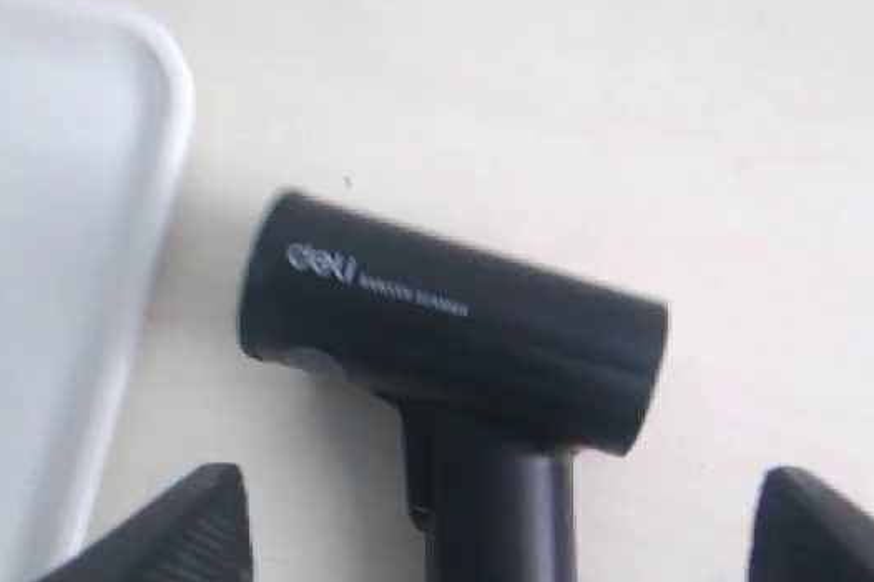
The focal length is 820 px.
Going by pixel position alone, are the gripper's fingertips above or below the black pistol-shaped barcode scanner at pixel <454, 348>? below
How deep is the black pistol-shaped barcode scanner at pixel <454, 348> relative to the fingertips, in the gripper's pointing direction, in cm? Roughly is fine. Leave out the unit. 6
